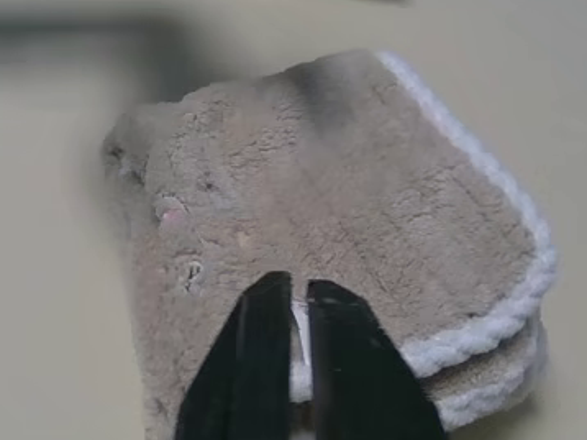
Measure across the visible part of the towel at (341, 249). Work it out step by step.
True size ≈ 13.4 cm
Endpoints: (130, 286), (539, 216)
Size in pixels = √((539 − 130)² + (286 − 216)²) = 415 px
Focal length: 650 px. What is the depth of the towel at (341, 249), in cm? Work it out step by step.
Depth = focal length × true size / size in pixels = 650 × 13.4 / 415 = 21.0 cm
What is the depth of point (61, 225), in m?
0.251
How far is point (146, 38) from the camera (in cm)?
35.1
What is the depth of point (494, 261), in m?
0.195
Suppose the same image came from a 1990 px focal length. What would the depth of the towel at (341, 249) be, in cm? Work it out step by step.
Depth = focal length × true size / size in pixels = 1990 × 13.4 / 415 = 64.3 cm
